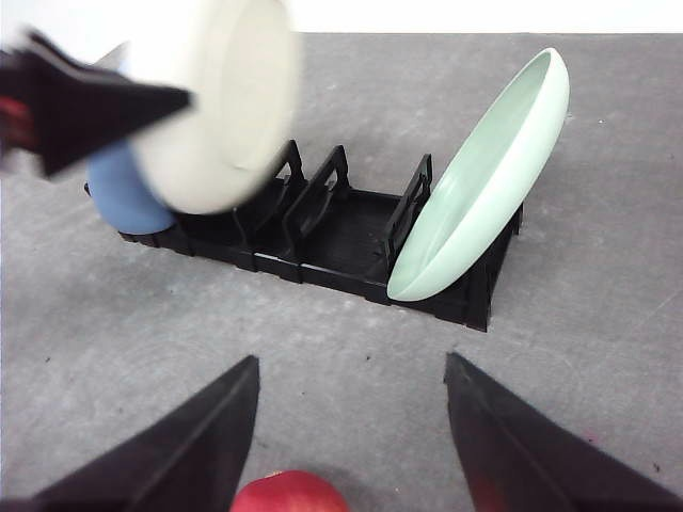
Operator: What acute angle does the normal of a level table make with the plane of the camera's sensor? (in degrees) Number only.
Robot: 46
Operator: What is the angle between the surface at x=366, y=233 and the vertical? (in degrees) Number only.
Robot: 89
